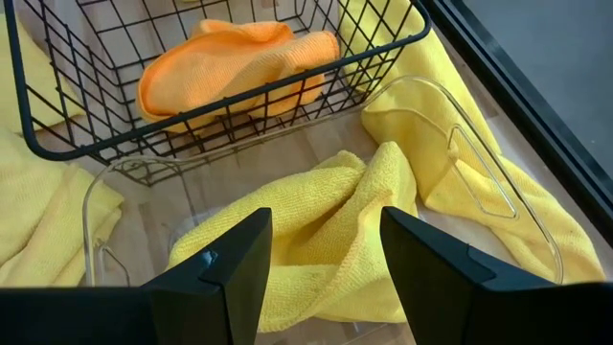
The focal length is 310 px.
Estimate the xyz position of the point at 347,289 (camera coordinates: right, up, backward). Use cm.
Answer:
(2.4, -6.6, -17.5)

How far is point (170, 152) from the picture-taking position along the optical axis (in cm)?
30.8

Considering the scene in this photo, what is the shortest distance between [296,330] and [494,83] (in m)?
0.342

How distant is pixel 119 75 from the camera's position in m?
0.345

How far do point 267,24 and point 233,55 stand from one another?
4.8 cm

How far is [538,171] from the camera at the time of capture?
32.6cm

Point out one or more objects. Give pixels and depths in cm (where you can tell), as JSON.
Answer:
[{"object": "yellow towel", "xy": [316, 230], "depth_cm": 21.8}, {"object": "clear plastic basket", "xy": [460, 144]}]

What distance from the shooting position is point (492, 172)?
0.260 metres

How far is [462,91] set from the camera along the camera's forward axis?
328 millimetres

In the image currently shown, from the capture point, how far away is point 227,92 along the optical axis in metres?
0.250

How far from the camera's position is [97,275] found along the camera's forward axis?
0.259 meters

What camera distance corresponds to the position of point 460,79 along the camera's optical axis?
13.25 inches

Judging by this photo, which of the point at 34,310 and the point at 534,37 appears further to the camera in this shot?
the point at 534,37

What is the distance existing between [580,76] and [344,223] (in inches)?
76.40

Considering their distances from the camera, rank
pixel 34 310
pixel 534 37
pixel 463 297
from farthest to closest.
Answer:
pixel 534 37
pixel 463 297
pixel 34 310

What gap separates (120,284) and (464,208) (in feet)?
1.002

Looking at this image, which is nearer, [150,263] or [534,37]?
[150,263]

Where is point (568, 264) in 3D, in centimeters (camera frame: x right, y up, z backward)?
(23.1, -8.1, -27.1)
